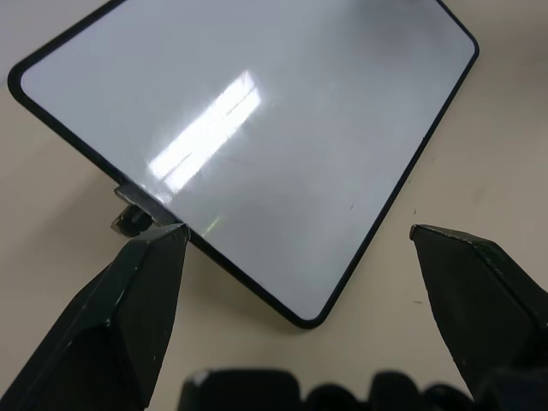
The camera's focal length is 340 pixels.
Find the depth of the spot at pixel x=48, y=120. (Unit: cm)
Maybe 14.7 cm.
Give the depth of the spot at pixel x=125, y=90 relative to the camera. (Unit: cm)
Estimated at 16.4 cm.
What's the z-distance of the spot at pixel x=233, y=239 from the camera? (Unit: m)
Depth: 0.171 m.
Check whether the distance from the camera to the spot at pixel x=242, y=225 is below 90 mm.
no
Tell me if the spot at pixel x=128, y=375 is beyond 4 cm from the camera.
yes
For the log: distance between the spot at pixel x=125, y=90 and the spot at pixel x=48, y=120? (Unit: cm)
The distance is about 3.7 cm.
